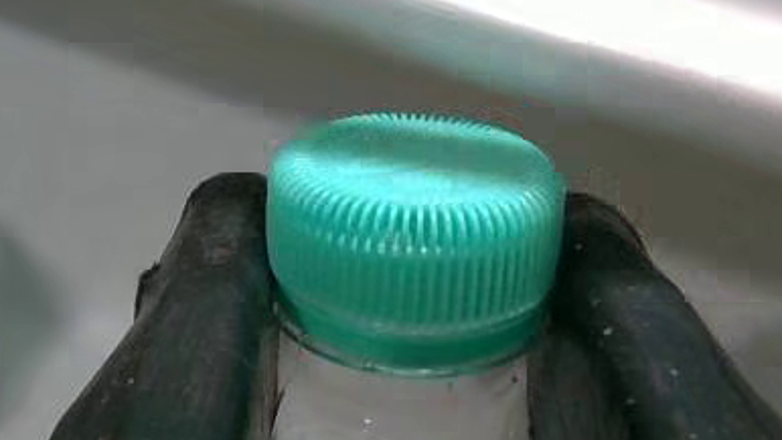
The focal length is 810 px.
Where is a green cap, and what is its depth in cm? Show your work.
Position in the image: (412, 226)
Edge pixels: (268, 232), (558, 255)
Apparent span = sqrt((558 - 268)^2 + (255 - 232)^2) = 291 px
Real span: about 2.8 cm
Distance = focal length * real span / apparent span = 810 * 2.8 / 291 = 7.8 cm
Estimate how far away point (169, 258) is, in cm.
8.0
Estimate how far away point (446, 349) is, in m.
0.08
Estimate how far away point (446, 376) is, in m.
0.08
